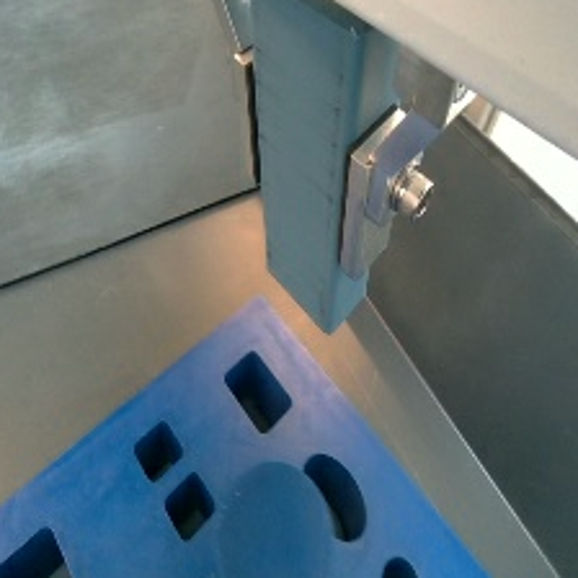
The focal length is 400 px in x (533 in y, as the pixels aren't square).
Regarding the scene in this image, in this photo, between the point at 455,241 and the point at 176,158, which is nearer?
the point at 455,241

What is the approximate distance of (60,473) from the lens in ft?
0.755

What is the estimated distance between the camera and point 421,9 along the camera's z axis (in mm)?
69

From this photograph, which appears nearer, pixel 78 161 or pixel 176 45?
pixel 78 161

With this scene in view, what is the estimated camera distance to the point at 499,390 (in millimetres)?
309

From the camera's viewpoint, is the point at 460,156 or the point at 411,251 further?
the point at 411,251

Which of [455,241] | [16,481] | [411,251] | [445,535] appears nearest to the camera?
[445,535]

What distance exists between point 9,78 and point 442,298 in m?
0.389

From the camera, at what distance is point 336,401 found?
278 millimetres

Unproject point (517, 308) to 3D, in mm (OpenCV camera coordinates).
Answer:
(168, 11, 292)

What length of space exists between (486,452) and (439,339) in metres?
0.076

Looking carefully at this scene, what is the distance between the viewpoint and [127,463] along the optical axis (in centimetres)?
23.8

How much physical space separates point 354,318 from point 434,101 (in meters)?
0.291

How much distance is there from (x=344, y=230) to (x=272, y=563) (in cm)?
8.5

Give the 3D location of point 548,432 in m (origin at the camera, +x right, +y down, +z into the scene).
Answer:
(0.186, 0.077, 0.285)

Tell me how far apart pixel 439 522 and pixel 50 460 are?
10.28 inches

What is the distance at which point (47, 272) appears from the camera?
1.169ft

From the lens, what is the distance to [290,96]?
0.120m

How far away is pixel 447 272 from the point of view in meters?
0.330

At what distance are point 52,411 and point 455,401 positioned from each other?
1.037 feet

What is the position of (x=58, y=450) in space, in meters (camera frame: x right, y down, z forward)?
(-0.162, 0.085, 0.284)

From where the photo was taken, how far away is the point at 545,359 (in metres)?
0.281

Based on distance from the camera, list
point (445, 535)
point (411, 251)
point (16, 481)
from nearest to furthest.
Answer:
point (445, 535), point (16, 481), point (411, 251)
